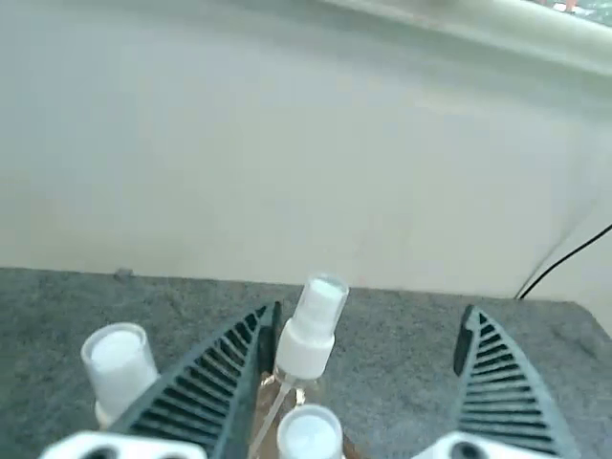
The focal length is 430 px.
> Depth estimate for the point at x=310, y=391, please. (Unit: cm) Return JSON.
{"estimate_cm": 19.4}
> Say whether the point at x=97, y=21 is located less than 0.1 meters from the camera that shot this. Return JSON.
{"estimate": false}
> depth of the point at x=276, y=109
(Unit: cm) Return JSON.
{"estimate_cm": 29.9}
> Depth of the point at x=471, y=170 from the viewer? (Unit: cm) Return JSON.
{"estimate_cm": 35.7}
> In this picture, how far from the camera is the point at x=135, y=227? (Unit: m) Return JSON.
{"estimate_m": 0.331}
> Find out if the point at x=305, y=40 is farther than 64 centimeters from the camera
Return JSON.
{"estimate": false}
